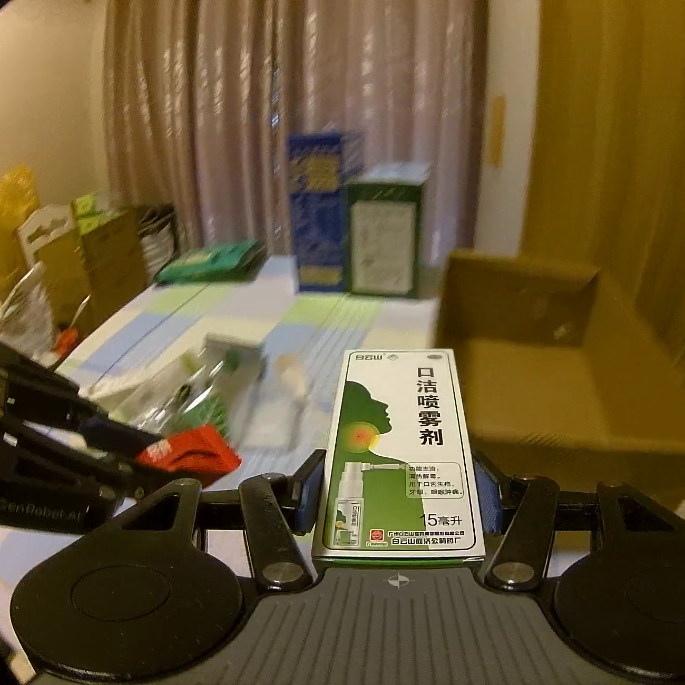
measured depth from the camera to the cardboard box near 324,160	54.3 cm
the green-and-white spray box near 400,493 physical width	4.9 cm
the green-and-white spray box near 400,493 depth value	12.0 cm
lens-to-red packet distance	17.1 cm
